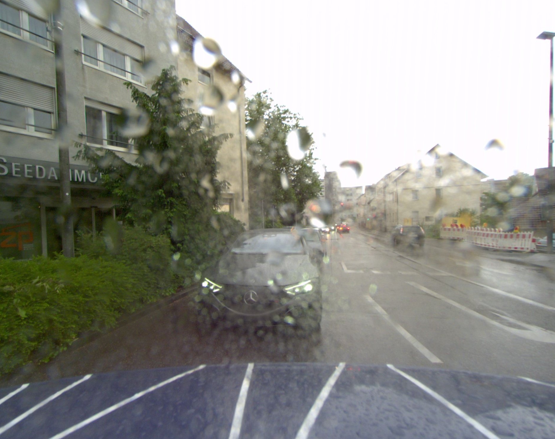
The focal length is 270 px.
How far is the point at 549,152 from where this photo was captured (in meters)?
13.8

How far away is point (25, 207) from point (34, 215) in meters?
0.40

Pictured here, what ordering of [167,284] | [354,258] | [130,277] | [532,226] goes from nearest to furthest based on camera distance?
[130,277] < [167,284] < [354,258] < [532,226]

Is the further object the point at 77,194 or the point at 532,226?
the point at 532,226

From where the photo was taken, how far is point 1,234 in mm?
8279

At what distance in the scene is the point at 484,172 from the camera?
37.0 metres

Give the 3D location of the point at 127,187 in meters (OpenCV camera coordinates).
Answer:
(-3.80, -0.80, 6.46)

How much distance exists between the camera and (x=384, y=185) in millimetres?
50676

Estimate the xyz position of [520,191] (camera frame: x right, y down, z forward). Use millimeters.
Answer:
(60024, -6829, 74416)

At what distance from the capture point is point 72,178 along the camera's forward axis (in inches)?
298

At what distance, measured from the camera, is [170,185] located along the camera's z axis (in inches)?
265

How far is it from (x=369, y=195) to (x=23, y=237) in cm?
6841

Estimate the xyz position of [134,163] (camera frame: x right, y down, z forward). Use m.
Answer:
(-5.30, -2.03, 9.47)

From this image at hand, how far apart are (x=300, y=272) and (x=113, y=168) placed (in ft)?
17.8

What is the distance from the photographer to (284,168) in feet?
97.2

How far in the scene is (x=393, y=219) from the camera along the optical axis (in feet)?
141

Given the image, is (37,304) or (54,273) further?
(54,273)

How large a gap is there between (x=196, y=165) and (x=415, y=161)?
4836 cm

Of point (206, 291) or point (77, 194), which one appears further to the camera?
point (77, 194)

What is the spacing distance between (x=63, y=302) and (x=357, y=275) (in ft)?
26.7

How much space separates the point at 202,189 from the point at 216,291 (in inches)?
162

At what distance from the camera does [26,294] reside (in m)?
2.93

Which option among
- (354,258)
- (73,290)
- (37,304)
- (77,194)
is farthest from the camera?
(354,258)
